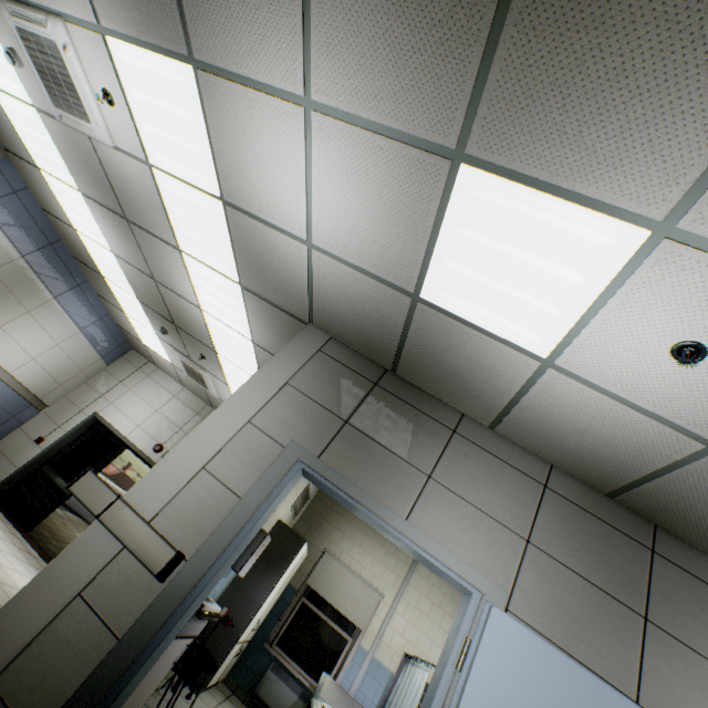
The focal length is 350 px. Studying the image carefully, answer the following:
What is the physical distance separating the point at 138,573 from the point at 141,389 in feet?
24.4

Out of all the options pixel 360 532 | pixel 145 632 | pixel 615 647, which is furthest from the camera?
pixel 360 532

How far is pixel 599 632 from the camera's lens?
90.6 inches

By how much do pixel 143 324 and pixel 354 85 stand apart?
22.8ft

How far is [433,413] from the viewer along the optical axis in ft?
10.5

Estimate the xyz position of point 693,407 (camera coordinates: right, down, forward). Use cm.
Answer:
(192, 30, 200)

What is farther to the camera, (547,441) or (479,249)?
(547,441)

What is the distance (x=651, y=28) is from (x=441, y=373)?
7.31 ft

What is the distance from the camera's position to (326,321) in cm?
350

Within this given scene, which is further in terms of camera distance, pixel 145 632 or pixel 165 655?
pixel 165 655

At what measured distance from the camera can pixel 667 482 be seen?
2.43 metres

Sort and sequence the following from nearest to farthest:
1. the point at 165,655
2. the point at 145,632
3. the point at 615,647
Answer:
the point at 145,632 → the point at 615,647 → the point at 165,655

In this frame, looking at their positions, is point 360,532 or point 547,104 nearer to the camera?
point 547,104

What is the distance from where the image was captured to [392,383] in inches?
132

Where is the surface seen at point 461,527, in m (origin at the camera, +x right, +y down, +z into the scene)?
(0.80, 1.28, 2.62)

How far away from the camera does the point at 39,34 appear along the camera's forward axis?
122 inches

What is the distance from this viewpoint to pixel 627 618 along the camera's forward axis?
92.9 inches

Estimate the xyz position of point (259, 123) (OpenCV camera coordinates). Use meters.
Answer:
(-0.65, -1.59, 2.44)

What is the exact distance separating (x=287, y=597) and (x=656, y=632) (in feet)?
18.8

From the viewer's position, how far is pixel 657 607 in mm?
2412

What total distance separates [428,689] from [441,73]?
3.42 meters

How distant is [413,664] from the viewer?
5.15 meters

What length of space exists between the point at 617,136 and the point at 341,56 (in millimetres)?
1401
